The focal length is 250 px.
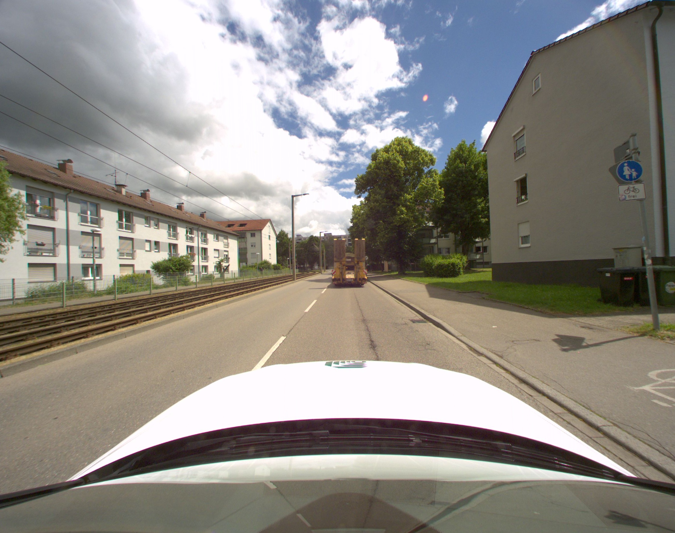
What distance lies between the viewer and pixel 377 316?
25.3 feet

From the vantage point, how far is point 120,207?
25.4m

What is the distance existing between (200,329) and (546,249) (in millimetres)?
15506

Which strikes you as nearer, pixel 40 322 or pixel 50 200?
pixel 40 322

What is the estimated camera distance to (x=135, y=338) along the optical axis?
554 cm

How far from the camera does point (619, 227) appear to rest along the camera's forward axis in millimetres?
9322

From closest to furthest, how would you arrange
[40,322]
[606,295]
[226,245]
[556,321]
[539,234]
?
[556,321], [606,295], [40,322], [539,234], [226,245]

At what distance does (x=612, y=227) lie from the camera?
955cm

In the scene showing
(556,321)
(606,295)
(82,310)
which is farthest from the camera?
(82,310)

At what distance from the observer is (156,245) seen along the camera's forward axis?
30206 millimetres

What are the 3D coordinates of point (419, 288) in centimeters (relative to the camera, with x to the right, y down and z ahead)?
(428, 130, 1403)

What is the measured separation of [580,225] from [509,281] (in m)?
5.19

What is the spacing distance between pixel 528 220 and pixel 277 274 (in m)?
40.4

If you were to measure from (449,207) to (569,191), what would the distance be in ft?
60.9

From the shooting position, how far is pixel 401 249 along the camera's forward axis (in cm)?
2944

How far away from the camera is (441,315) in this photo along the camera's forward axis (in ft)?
23.1

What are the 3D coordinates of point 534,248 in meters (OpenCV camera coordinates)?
(10.39, -0.88, 13.65)

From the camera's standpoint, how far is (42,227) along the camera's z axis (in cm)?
1903

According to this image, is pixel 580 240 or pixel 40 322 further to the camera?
pixel 580 240

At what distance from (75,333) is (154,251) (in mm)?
27897

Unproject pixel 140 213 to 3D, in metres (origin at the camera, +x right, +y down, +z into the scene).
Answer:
(-22.15, -5.59, 27.76)

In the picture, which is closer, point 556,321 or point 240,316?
point 556,321

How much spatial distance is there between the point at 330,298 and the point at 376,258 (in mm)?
43912
